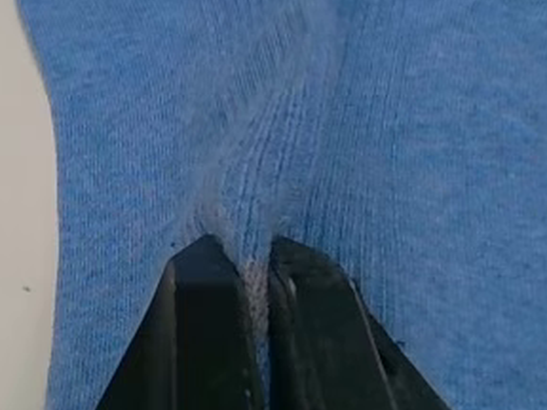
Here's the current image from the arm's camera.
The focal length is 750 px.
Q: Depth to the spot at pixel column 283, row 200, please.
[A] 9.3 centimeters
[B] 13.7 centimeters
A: A
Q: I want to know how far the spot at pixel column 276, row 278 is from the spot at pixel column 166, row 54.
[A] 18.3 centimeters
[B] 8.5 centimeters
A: B
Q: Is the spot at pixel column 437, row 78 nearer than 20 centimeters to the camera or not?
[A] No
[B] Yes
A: B
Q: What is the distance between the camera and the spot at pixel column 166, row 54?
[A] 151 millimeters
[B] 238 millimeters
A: A
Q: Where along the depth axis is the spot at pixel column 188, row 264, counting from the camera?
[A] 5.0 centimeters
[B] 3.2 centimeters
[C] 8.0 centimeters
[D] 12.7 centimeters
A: C
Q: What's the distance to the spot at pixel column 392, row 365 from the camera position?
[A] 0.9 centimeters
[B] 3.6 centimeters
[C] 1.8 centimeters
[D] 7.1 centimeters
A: D
